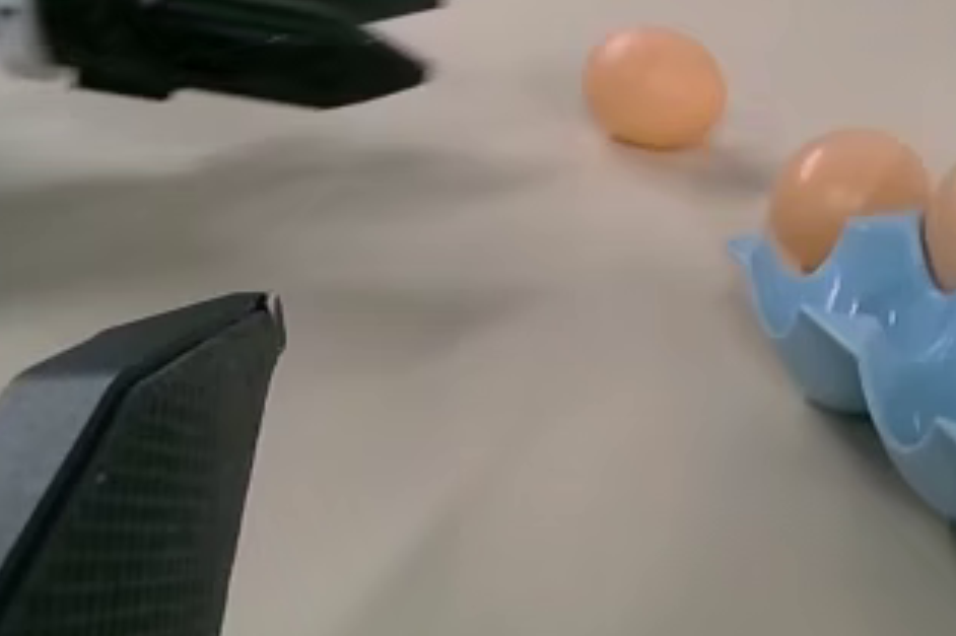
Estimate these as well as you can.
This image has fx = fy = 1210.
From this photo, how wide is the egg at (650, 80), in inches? 1.9 in.
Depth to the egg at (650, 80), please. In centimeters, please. 41.4 cm.
